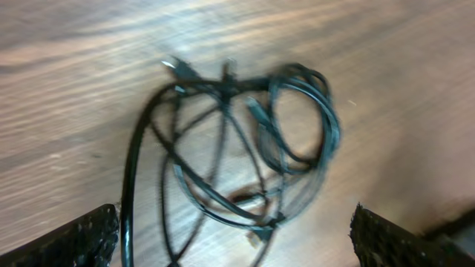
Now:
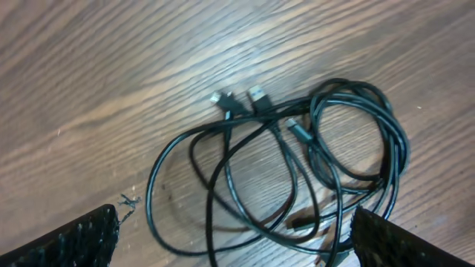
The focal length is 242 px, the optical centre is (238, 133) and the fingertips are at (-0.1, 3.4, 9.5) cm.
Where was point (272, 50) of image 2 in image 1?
[233, 23]
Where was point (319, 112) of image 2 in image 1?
[278, 95]
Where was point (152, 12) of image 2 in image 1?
out of view
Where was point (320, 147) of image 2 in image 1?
[275, 129]
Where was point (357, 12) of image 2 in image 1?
[318, 5]
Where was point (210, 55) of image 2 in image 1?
[163, 14]
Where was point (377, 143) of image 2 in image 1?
[315, 130]
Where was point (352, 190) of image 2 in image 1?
[291, 170]
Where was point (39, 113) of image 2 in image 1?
out of view
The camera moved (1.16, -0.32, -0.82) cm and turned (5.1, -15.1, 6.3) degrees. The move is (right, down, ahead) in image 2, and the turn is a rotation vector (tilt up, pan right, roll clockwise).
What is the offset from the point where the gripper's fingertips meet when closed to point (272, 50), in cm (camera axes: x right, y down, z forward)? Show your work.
Match in image 1: (233, 23)
Lens distortion: small
Corrected for the turn = (233, 23) rotated by (-5.1, 15.1, -6.3) degrees = (286, 44)
Parallax in x = 286 - 272 = 14 px
Pixels from centre = 286 - 238 = 48 px
Depth = (focal length * move right - pixels from centre * move ahead) / parallax = (242 * 1.16 - 48 * (-0.82)) / 14 = (280.72 - (-39.36)) / 14 = 320.08 / 14 = 22.9 cm
Right of the camera = (x - centre x) * depth / focal length = (272 - 238) * 22.9 / 242 = 3.2 cm
Down from the camera = (y - centre y) * depth / focal length = (50 - 133) * 22.9 / 242 = -7.9 cm
From the fingertips = (right, down, depth) - fingertips = (3.2, -7.9, 22.9) - (-0.1, 3.4, 9.5) = (3.3, -11.3, 13.4) cm
Between the fingers? no
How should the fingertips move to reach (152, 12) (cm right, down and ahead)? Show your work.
Match in image 1: out of view, so can't triangulate
Estimated depth: about 21.7 cm
Right of the camera: about -7.8 cm
Down from the camera: about -11.0 cm
From the fingertips = (right, down, depth) - fingertips = (-7.8, -11.0, 21.7) - (-0.1, 3.4, 9.5) = (-7.7, -14.4, 12.2) cm
Between the fingers? no
